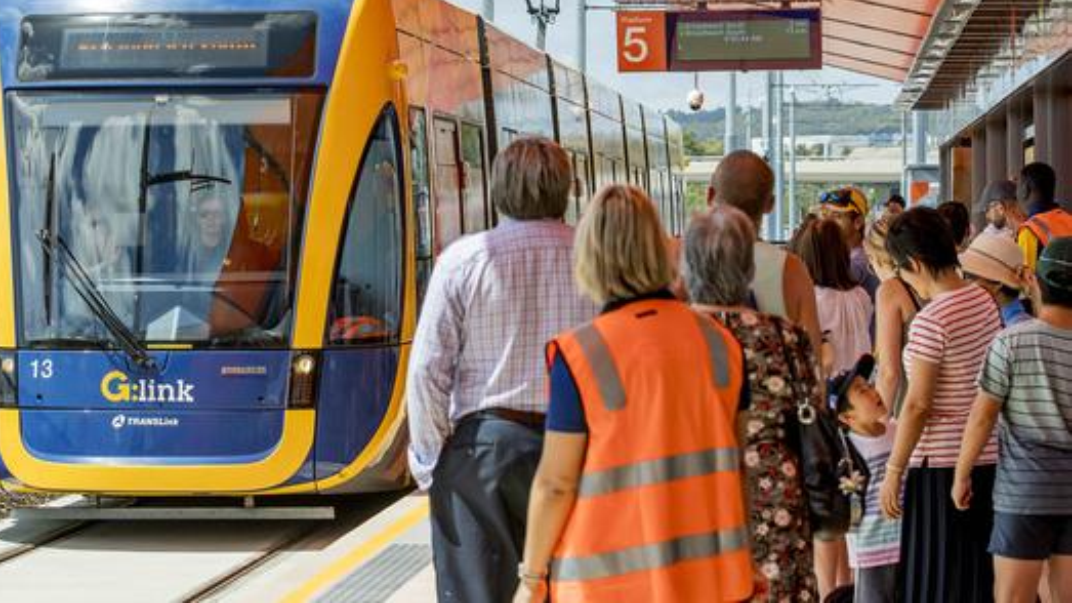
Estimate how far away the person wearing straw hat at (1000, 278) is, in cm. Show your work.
Edge pixels: (971, 240), (1030, 316)
Actual size ≈ 34.8 cm
Size in the image = √((1030 − 971)² + (316 − 240)²) = 96 px
Focal length ≈ 2250 px
Distance from the camera = focal length × actual size ÷ size in the image = 2250 × 34.8 ÷ 96 = 815.6 cm
